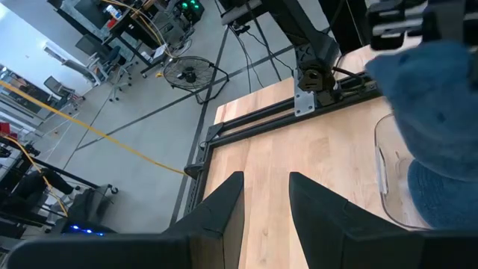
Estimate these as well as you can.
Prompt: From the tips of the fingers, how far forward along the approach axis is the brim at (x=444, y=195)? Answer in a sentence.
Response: The along-axis distance from the fingertips to the brim at (x=444, y=195) works out to 7.0 in.

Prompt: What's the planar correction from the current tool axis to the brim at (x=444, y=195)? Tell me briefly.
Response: It's 10.2 in right and 5.0 in down.

